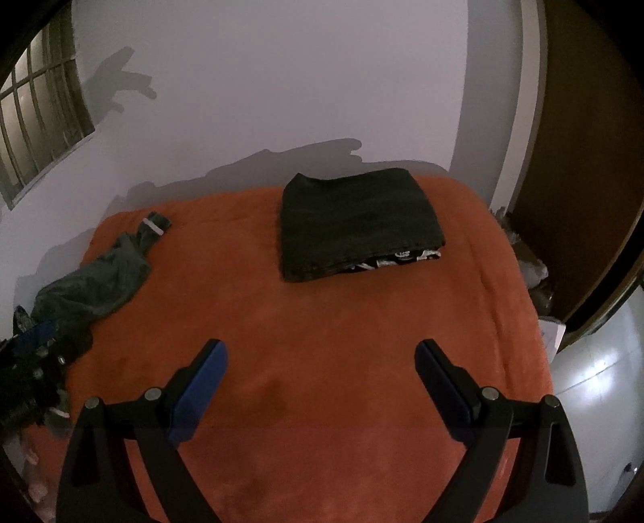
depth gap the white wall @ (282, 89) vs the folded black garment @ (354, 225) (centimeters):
13.3
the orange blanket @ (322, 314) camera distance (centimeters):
45.6
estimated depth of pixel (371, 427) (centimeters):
31.8
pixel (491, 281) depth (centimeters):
44.6
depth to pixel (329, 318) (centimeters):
45.0
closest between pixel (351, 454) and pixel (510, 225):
pixel (351, 454)
